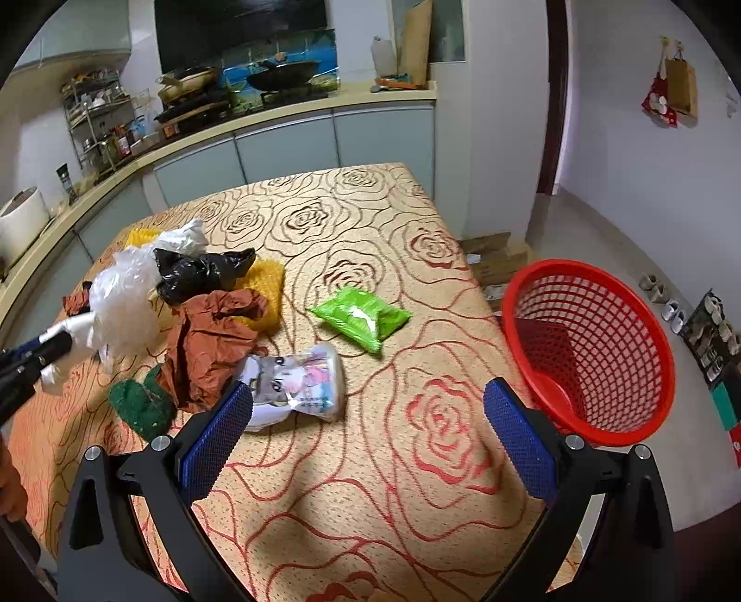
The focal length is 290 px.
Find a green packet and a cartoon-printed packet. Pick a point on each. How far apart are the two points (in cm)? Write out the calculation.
Green packet: pixel (356, 312), depth ≈ 19.4 cm
Cartoon-printed packet: pixel (307, 383), depth ≈ 15.0 cm
Difference in the image plane ≈ 4.6 cm
Depth difference = 19.4 - 15.0 = 4.4 cm
Distance = √(difference in the image plane² + depth difference²) = √(4.6² + 4.4²) = 6.4 cm
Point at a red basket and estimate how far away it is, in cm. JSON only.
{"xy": [593, 354], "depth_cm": 27.9}
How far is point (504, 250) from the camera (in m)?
0.991
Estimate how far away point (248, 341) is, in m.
0.167
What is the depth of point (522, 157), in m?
0.789
